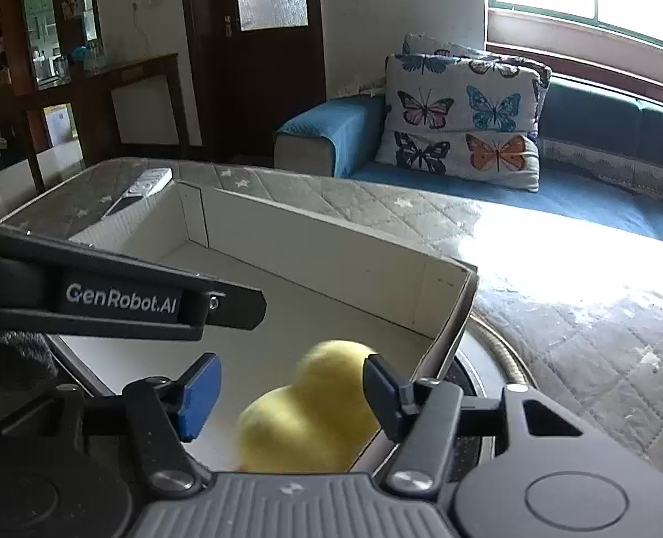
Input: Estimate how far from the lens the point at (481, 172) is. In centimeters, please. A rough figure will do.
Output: around 136 centimeters
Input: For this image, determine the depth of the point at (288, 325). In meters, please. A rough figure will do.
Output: around 0.31 meters
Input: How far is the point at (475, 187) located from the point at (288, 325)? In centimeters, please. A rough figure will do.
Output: around 119 centimeters
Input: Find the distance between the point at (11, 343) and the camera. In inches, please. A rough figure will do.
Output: around 4 inches
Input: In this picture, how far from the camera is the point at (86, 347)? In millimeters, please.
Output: around 279 millimeters
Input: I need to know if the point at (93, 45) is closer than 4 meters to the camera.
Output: yes
